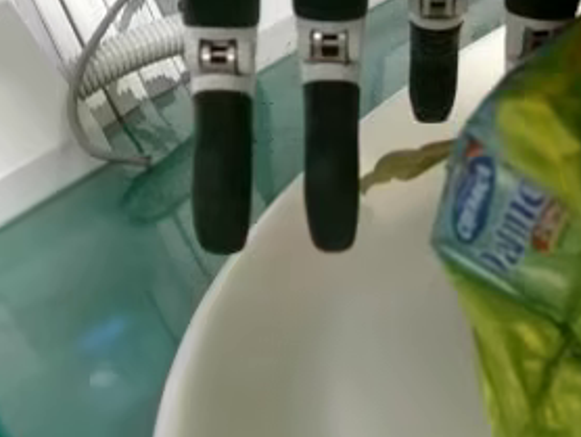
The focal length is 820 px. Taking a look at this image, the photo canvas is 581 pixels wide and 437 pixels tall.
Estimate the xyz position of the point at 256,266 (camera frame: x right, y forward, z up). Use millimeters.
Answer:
(-7, 169, -10)

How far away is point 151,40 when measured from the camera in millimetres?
384

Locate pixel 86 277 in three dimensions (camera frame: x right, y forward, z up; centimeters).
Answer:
(-6.7, 26.8, -2.0)

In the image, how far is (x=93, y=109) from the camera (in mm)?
366

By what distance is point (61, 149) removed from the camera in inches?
13.37

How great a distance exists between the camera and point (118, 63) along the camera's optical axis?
37.7cm

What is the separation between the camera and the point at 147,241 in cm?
27.7

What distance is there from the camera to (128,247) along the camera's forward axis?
10.92 inches

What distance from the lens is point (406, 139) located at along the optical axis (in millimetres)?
196

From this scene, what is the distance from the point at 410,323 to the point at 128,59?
0.875 ft

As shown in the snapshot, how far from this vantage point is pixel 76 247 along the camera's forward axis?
0.959ft

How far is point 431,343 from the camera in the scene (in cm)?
14.7

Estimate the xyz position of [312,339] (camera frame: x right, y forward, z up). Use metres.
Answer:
(0.004, 0.152, -0.023)
